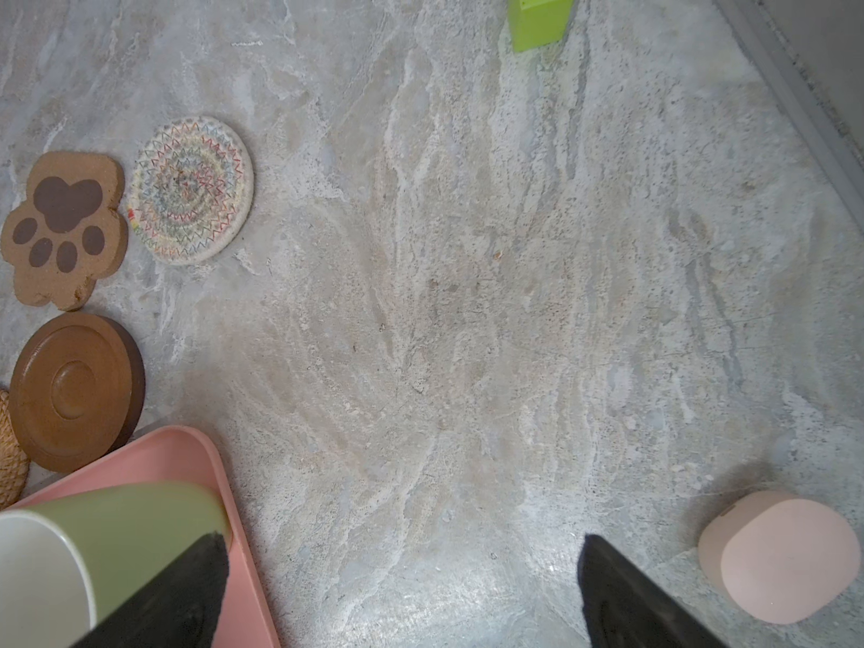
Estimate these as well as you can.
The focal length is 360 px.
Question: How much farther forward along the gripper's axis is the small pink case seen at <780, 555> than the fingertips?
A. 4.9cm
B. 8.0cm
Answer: A. 4.9cm

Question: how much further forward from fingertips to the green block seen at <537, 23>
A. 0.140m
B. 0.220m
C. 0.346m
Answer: B. 0.220m

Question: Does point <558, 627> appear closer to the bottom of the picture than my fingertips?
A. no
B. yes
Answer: B. yes

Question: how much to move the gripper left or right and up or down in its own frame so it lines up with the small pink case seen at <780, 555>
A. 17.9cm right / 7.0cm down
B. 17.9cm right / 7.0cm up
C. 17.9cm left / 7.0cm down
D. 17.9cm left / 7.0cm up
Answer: A. 17.9cm right / 7.0cm down

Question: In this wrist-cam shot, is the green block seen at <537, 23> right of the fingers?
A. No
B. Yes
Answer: B. Yes

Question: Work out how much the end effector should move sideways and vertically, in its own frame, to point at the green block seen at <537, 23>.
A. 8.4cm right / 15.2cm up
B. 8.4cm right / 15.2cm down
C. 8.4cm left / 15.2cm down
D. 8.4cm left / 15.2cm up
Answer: A. 8.4cm right / 15.2cm up

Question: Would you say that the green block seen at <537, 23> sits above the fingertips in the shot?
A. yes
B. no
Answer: A. yes

